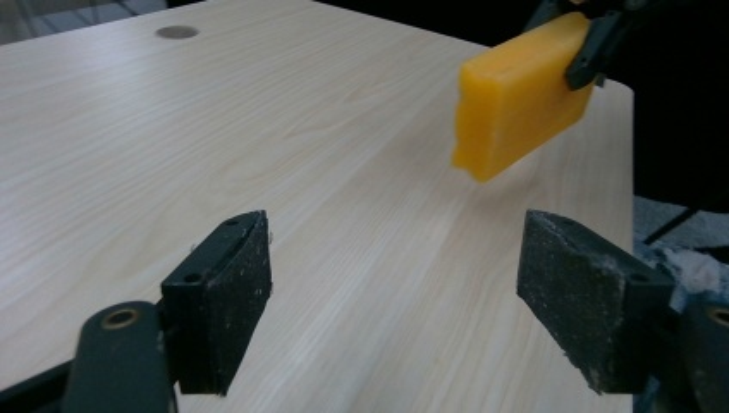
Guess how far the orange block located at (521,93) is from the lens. 19.4 centimetres
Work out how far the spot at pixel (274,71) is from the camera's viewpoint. 39.8 centimetres
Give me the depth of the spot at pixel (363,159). 29.3 centimetres
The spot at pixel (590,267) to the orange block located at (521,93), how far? 14.5 centimetres
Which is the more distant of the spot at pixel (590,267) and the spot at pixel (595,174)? the spot at pixel (595,174)
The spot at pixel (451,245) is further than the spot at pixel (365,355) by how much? 5.8 centimetres
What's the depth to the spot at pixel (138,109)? 31.6 centimetres
